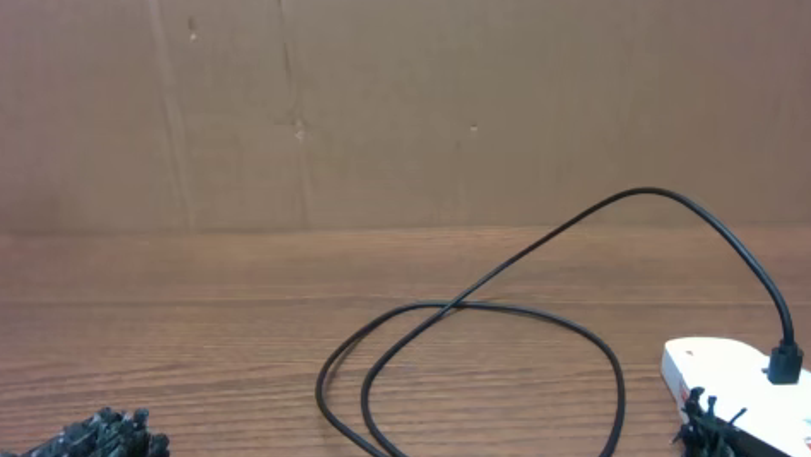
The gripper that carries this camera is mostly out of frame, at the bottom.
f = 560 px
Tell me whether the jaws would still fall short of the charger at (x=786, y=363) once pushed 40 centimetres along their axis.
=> no
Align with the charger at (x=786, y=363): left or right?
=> right
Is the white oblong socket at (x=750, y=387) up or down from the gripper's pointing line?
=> down
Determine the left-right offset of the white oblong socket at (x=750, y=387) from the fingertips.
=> right 17.4 centimetres
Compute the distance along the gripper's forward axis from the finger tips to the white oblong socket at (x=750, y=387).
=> 16.1 centimetres
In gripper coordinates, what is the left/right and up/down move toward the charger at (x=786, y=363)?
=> right 18.9 centimetres, then down 10.5 centimetres
